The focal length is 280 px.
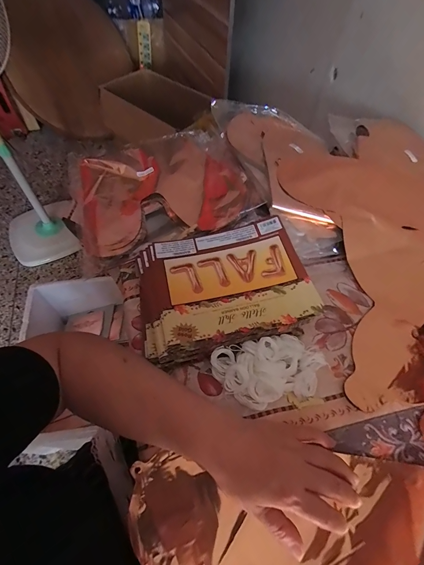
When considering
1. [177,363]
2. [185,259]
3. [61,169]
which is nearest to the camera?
[177,363]

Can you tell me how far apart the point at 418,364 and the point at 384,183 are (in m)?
0.296

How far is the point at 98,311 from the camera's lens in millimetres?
1010

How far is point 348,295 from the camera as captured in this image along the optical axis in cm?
41.0

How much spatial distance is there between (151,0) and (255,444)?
2.199m

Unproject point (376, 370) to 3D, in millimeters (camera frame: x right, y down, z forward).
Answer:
(208, 111, 351)

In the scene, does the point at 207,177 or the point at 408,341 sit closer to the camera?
the point at 408,341

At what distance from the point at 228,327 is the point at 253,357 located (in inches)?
1.82

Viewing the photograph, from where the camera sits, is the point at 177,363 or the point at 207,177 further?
the point at 207,177

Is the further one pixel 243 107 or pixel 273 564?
pixel 243 107

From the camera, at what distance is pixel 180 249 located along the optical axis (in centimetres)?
40.5

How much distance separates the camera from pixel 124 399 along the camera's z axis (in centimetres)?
28.4

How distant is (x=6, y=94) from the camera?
4.438 ft

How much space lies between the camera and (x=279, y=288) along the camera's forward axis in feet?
1.212

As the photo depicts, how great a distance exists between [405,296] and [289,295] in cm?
18.1

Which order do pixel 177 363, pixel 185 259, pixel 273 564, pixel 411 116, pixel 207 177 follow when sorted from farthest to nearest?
1. pixel 411 116
2. pixel 207 177
3. pixel 185 259
4. pixel 177 363
5. pixel 273 564

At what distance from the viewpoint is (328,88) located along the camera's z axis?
753mm

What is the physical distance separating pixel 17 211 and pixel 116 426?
4.649 ft

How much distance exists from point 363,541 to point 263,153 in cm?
51.9

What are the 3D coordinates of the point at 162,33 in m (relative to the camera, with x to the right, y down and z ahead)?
(-0.258, -1.286, 1.442)

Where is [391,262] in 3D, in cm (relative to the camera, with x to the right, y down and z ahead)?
(26.8, -2.9, 41.7)

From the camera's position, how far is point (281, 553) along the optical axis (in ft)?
0.835

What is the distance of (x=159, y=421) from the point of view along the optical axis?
281 millimetres
